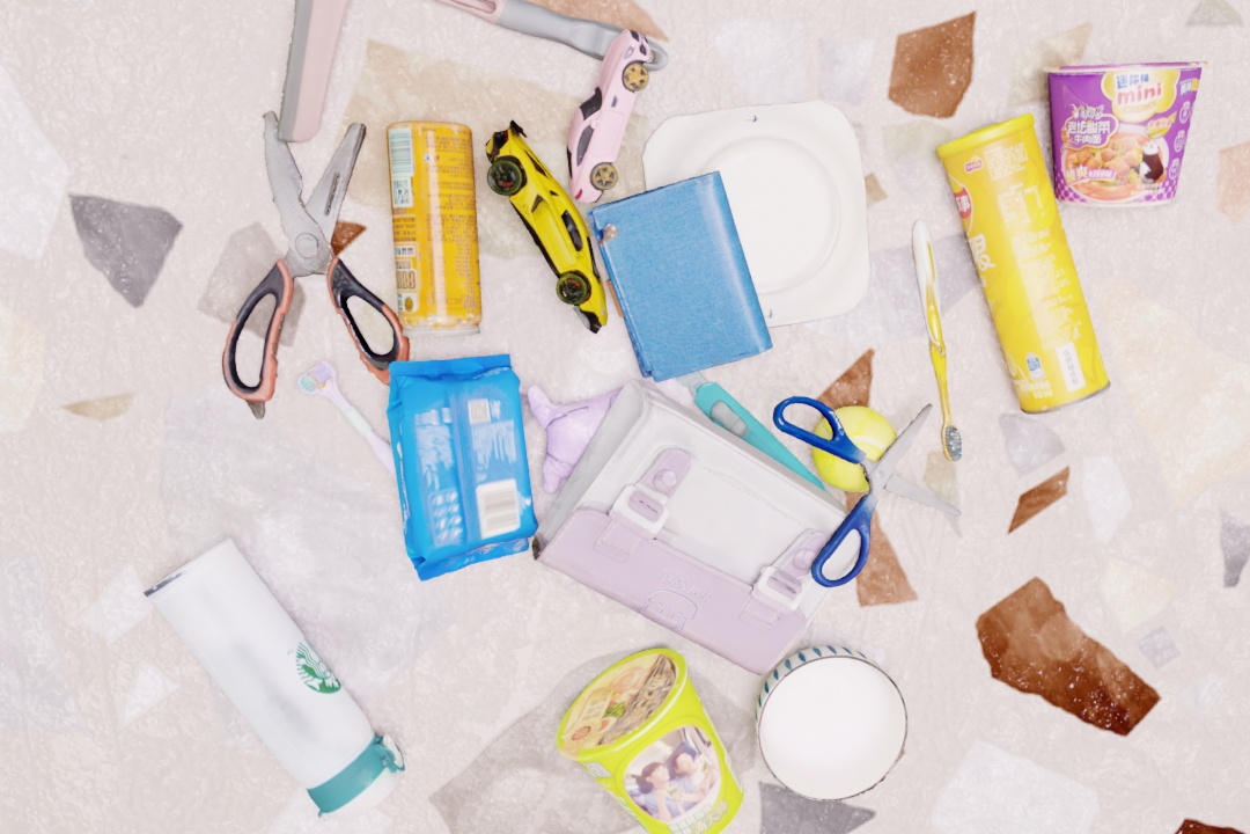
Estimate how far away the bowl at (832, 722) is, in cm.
83.0
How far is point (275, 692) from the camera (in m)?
0.743
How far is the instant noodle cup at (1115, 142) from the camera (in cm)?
76.8
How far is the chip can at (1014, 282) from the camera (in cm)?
78.9
